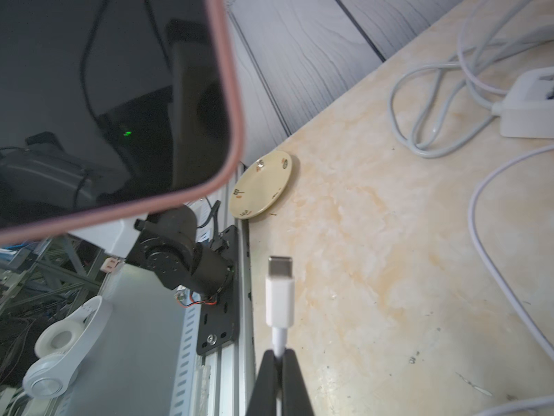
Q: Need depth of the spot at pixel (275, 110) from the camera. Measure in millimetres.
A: Depth: 515 millimetres.
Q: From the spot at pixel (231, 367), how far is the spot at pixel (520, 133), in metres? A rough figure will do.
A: Roughly 0.37 metres.
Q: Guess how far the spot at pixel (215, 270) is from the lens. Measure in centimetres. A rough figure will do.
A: It's 33 centimetres away.
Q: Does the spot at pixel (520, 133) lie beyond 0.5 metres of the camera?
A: no
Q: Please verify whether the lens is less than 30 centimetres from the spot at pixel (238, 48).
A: no
